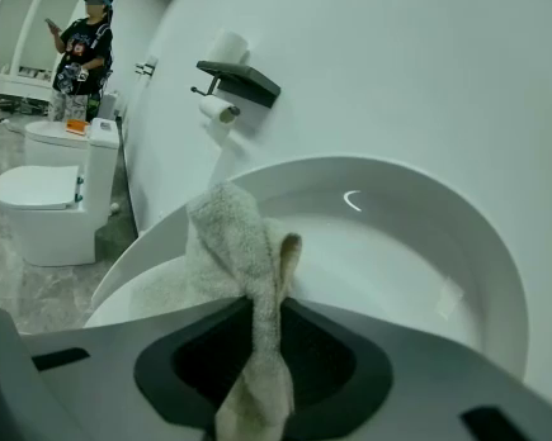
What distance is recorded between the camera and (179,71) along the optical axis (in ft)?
2.531

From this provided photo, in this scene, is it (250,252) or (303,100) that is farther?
(303,100)

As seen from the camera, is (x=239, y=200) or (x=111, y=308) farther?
(x=111, y=308)

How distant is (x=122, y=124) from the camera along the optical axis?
7.076ft

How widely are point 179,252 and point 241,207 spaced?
111 mm

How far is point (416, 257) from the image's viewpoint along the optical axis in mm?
115

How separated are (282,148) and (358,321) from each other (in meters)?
0.325

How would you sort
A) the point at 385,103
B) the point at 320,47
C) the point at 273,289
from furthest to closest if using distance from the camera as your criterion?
the point at 320,47 → the point at 385,103 → the point at 273,289

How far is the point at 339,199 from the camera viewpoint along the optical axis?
0.137m

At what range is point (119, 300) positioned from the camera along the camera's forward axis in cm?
17.7

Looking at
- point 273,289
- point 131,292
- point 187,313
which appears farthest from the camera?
point 131,292

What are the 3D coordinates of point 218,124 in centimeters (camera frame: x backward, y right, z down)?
(-35.3, -11.6, -19.6)

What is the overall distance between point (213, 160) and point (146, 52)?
133.47 inches

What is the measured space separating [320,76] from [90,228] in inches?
42.06

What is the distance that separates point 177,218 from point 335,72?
33.9 centimetres

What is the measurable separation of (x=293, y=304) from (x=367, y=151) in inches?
9.41

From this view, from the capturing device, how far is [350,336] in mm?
67

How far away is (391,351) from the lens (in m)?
0.054

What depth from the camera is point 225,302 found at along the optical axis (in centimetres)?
9.8

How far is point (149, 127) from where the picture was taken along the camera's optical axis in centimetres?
105.0

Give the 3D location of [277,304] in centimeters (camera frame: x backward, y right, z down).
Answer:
(-10.2, 0.1, 4.7)

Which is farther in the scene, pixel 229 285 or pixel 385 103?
pixel 385 103

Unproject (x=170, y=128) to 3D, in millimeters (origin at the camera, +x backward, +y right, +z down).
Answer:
(-754, -487, -423)
